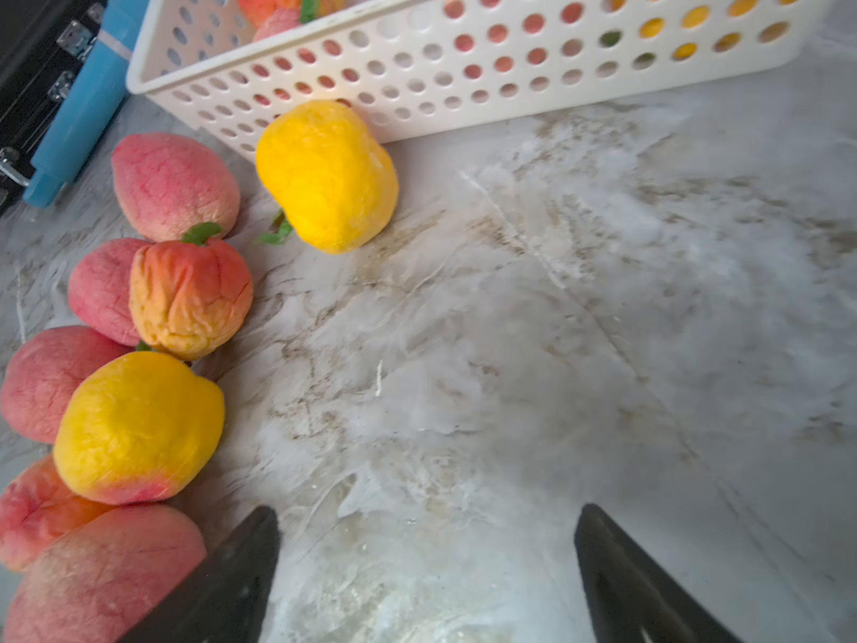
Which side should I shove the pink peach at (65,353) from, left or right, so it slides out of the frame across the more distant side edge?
left

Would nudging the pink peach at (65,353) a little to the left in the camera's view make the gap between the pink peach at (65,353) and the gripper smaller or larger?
larger

